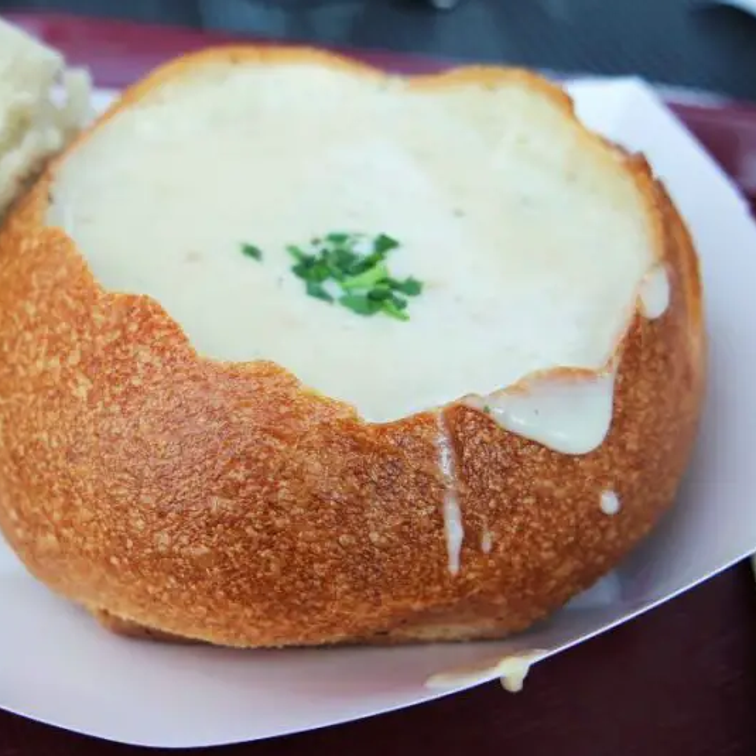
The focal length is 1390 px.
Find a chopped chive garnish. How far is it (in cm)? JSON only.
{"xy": [349, 273], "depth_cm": 29.3}
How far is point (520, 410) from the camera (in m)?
0.261
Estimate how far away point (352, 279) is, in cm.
29.1
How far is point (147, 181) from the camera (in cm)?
31.8
